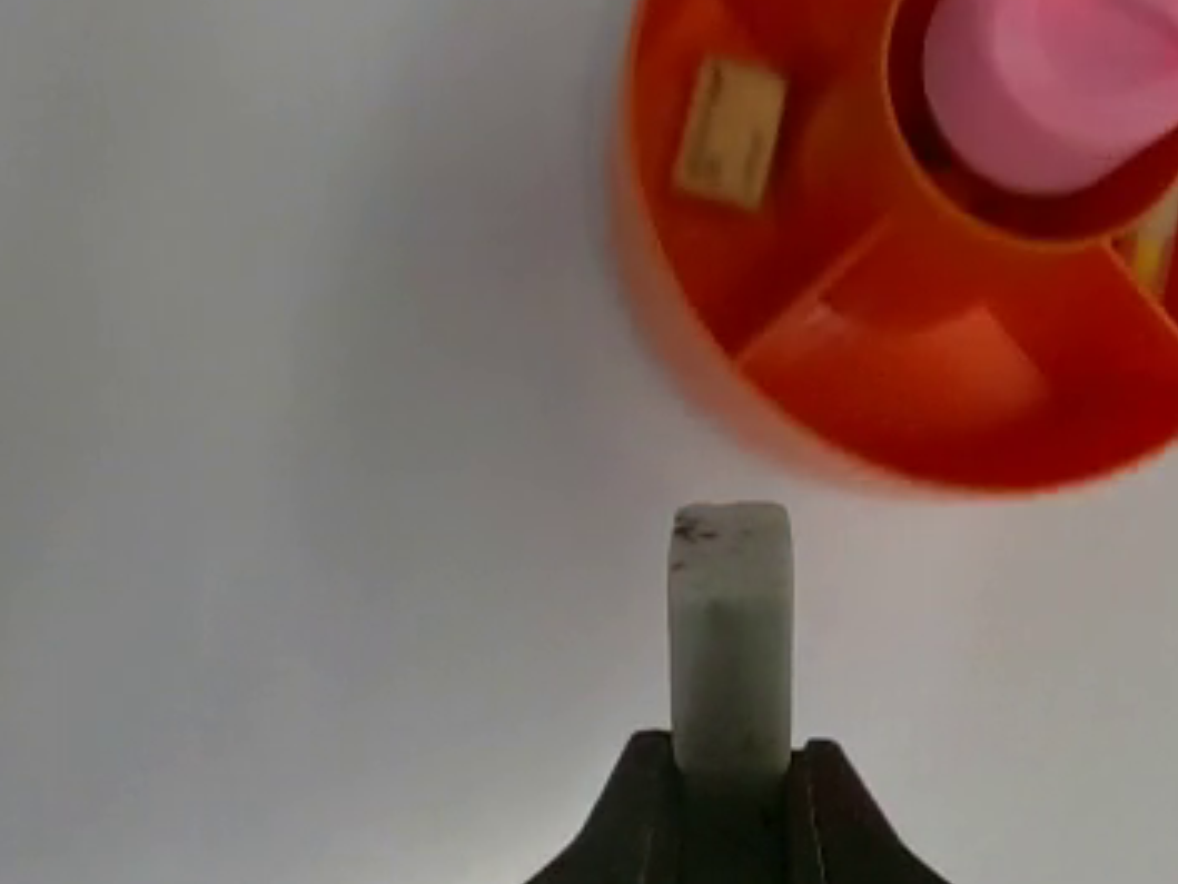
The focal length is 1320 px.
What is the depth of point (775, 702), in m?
0.128
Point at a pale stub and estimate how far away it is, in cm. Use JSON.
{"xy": [732, 598], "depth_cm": 12.5}
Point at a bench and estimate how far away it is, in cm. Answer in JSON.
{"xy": [171, 598], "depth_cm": 31.7}
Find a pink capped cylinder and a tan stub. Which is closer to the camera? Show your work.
Pink capped cylinder: pixel (1099, 35), depth ~ 19.3 cm
Tan stub: pixel (732, 128), depth ~ 29.9 cm
Comparison: 19.3 < 29.9
Answer: pink capped cylinder
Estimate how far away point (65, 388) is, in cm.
31.1
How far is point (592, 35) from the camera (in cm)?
33.3
